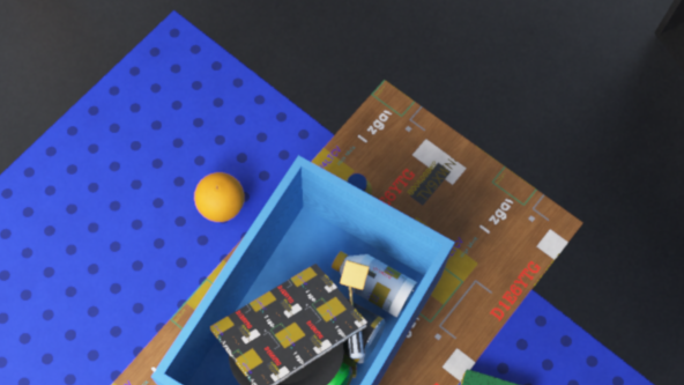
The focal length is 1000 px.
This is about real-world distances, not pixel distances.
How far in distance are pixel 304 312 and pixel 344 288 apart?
166 millimetres

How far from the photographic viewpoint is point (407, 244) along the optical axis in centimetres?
149.1

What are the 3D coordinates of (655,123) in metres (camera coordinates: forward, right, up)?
(2.450, 0.769, 0.170)

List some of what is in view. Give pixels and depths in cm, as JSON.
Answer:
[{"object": "block", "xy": [355, 274], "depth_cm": 143.4}, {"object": "book", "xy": [288, 327], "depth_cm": 138.8}]

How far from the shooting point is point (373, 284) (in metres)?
1.501

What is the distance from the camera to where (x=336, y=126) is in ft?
7.972

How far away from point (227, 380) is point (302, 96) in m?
1.093

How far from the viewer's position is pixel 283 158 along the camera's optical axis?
64.67 inches

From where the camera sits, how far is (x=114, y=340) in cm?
152.5

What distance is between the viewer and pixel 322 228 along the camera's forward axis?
1.595 m

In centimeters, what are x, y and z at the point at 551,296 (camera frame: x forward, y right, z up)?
(228.1, 48.2, -23.9)

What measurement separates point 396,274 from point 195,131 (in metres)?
0.423

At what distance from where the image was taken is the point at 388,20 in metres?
2.543

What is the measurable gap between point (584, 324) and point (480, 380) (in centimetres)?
85.3

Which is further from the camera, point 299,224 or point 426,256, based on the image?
point 299,224

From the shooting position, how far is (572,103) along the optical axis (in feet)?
8.088
